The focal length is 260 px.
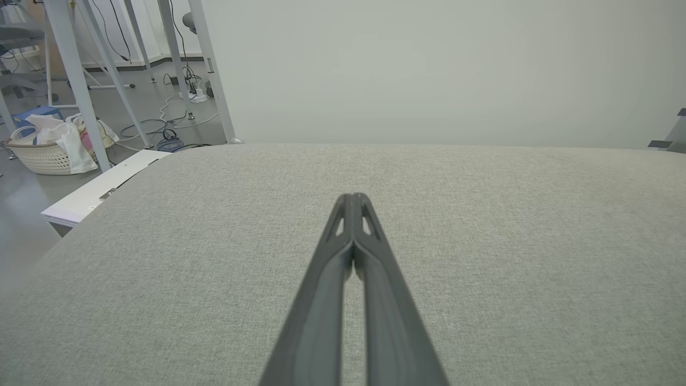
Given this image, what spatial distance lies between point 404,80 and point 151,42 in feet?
10.27

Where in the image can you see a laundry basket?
(48, 147)

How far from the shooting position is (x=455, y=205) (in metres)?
0.31

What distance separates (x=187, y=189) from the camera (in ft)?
1.17

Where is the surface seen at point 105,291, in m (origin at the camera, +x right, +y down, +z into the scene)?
(-0.220, 0.100, 0.230)

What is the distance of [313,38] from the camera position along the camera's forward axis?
1.876ft

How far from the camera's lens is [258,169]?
1.278 ft

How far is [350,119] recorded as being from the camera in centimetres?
68.0

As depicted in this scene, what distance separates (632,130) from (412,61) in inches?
24.16

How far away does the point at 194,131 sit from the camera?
1.42m

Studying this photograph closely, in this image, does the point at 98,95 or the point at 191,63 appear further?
the point at 191,63

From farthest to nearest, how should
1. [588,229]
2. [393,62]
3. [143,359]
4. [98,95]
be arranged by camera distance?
[98,95] → [393,62] → [588,229] → [143,359]

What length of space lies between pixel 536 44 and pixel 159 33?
3286 millimetres

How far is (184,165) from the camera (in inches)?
16.48

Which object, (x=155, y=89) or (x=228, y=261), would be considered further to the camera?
(x=155, y=89)

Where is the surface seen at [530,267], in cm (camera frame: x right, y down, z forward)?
(17.7, 8.0, 24.2)

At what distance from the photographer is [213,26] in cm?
57.3

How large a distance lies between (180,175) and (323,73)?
39.1cm
